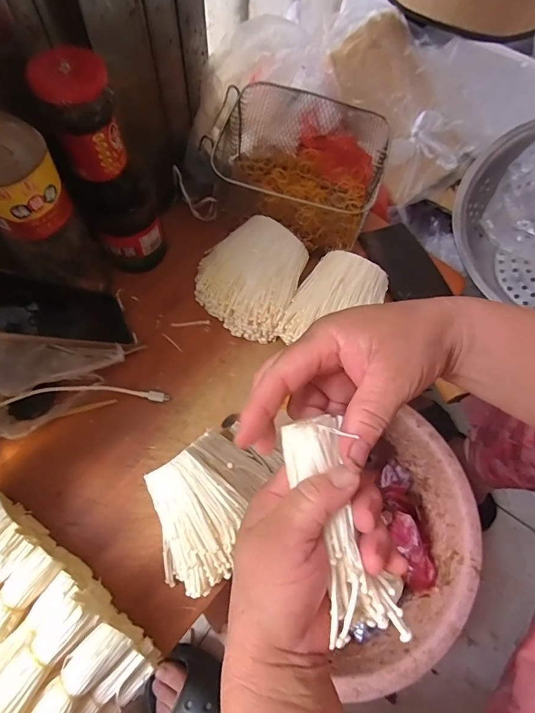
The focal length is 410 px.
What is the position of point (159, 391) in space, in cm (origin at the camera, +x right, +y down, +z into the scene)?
(-12.9, 4.2, 48.5)

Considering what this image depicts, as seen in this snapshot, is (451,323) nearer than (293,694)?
No

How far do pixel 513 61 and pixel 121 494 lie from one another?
2.707ft

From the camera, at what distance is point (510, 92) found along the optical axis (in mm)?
658

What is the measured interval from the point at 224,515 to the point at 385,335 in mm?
242

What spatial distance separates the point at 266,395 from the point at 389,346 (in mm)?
75

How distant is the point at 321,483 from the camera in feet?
0.728

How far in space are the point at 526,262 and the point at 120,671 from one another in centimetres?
76.1

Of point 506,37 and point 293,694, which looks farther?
point 506,37

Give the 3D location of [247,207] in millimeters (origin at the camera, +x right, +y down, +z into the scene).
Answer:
(-28, -210, 584)

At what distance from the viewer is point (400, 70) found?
0.686 meters

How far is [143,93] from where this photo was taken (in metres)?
0.495

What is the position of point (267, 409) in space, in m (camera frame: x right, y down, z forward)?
(0.000, 0.030, 0.231)

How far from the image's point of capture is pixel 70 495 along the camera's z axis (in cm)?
43.9

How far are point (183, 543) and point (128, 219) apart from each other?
1.182 ft

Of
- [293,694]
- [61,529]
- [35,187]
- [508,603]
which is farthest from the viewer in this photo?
[508,603]

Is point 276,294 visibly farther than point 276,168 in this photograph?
No

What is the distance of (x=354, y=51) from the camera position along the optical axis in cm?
66.6

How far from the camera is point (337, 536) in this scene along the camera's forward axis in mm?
229

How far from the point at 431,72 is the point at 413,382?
0.695 metres

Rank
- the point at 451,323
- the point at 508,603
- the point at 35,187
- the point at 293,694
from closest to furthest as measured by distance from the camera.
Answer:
the point at 293,694, the point at 451,323, the point at 35,187, the point at 508,603

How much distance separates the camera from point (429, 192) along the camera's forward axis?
72.1 cm

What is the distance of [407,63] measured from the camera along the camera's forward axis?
69.0cm
